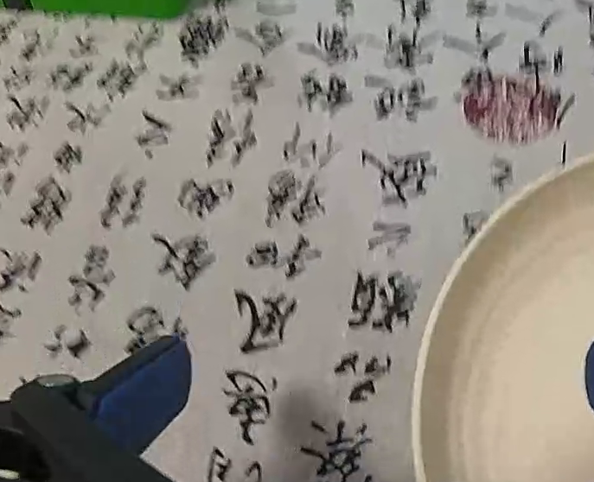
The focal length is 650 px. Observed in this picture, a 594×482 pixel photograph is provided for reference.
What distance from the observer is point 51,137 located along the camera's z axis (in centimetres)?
27.6

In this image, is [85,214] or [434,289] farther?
[85,214]

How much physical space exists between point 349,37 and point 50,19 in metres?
0.17

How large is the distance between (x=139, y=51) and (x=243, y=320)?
0.502 ft

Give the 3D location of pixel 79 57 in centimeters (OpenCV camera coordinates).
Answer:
(-11.1, -8.9, 30.3)

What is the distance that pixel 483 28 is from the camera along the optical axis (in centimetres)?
28.9

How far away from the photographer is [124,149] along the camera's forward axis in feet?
0.88

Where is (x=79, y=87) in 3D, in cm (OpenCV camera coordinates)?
(-10.4, -7.0, 28.8)

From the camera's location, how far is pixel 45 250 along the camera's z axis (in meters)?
0.25

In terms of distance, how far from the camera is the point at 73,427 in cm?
8.7

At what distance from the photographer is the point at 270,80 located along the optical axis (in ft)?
0.92

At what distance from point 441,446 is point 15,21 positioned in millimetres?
307

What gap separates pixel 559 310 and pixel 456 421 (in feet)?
0.19

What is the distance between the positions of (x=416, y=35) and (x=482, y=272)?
139 mm

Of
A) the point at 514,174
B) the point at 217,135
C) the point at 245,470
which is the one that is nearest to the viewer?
the point at 245,470

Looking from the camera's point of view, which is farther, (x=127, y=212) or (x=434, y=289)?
(x=127, y=212)

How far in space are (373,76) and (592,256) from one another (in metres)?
0.12

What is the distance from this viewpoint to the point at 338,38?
0.960ft

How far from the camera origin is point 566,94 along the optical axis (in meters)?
0.26

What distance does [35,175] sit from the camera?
266 mm

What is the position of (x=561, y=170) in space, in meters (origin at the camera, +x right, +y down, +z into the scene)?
(0.090, -0.024, 0.208)

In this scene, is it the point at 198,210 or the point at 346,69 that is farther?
the point at 346,69

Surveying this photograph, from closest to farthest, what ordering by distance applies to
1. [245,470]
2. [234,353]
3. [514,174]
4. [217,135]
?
1. [245,470]
2. [234,353]
3. [514,174]
4. [217,135]
